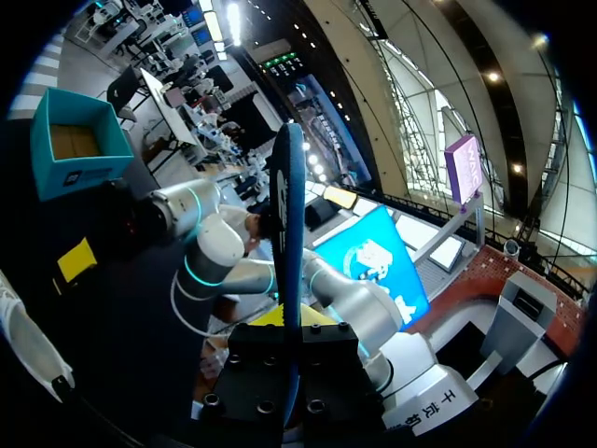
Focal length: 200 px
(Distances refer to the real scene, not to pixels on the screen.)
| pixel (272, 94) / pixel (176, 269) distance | 7.1 m. |
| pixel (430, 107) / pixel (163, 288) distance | 6.4 m. |
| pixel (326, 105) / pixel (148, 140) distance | 5.8 m. |
